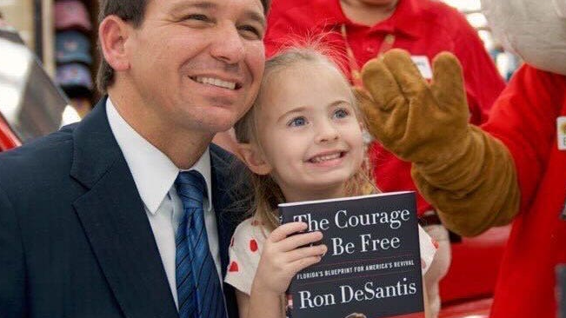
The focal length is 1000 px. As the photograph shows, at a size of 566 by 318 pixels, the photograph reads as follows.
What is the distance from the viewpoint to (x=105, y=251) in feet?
4.82

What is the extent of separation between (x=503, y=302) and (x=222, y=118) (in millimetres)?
724

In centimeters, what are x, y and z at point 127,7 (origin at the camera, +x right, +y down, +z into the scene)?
(-25, -24, 159)

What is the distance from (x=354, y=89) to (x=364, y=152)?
0.36ft

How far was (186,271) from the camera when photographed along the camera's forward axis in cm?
152

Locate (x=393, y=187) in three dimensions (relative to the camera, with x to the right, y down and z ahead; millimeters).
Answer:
(279, 71, 2498)

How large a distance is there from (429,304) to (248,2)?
60 cm

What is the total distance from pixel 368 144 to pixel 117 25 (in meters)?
0.52

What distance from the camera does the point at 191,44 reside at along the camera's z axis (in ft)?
5.03

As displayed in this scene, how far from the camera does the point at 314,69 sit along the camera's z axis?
1.65 m

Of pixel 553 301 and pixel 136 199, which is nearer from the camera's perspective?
pixel 136 199

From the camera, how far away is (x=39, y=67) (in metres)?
3.07

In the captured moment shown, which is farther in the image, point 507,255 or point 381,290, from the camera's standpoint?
point 507,255

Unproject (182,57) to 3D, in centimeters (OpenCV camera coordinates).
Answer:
(-15, -16, 154)

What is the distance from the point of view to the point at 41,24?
425 cm

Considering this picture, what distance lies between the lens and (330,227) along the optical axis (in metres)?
1.35

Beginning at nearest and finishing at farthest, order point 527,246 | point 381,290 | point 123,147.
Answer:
point 381,290 → point 123,147 → point 527,246

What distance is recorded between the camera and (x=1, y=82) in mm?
2847

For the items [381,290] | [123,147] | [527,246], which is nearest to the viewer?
[381,290]

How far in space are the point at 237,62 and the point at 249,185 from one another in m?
0.24

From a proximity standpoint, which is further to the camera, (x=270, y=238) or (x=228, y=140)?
(x=228, y=140)

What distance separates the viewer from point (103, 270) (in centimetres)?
146

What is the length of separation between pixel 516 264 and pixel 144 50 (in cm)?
84
